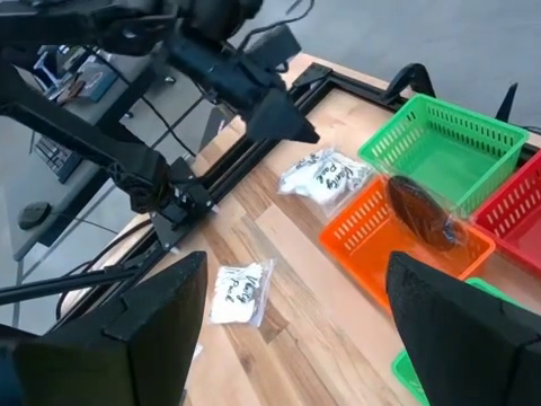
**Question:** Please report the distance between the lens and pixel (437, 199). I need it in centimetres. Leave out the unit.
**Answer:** 37.8

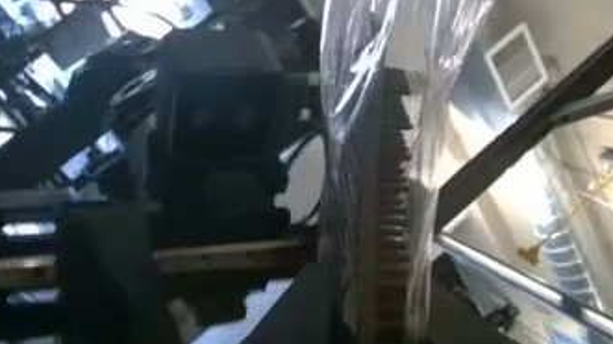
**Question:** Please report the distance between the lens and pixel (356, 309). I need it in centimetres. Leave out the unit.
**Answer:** 7.4

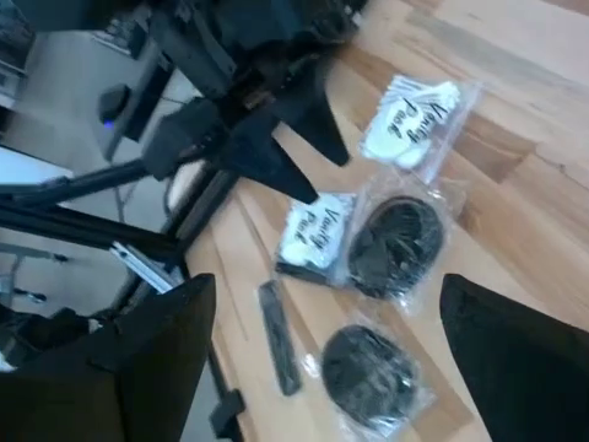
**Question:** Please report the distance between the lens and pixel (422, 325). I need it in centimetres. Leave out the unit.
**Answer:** 32.3

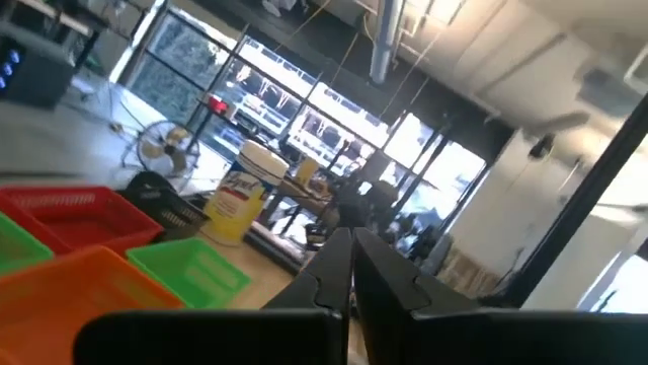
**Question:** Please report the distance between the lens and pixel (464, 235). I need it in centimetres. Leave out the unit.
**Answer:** 460.4

